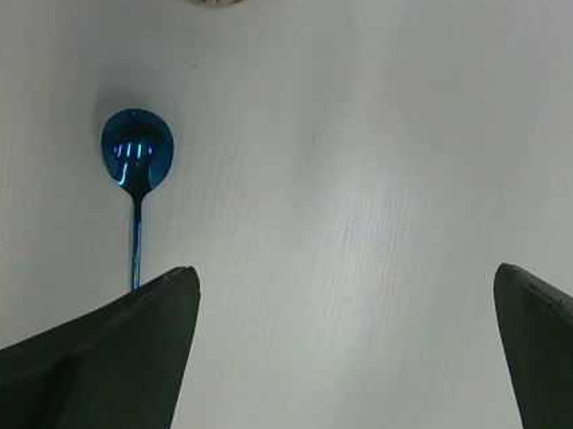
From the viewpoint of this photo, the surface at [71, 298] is 33.3cm away.
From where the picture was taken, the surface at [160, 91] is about 31.9cm away.
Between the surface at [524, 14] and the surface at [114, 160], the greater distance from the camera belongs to the surface at [524, 14].
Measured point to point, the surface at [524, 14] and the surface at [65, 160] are 31.8cm apart.
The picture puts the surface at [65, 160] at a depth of 31.7cm.
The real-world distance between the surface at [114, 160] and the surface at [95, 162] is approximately 2.5cm.
